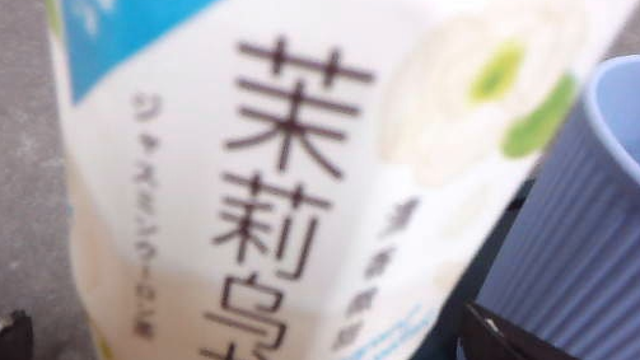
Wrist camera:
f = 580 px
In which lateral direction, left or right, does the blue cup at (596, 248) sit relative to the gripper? My answer: right.
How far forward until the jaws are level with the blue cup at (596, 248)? Looks like 0.020 meters.
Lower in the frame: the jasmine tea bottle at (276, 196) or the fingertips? In the frame, the fingertips appear lower than the jasmine tea bottle at (276, 196).
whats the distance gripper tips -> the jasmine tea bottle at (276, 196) Estimated at 0.067 meters.
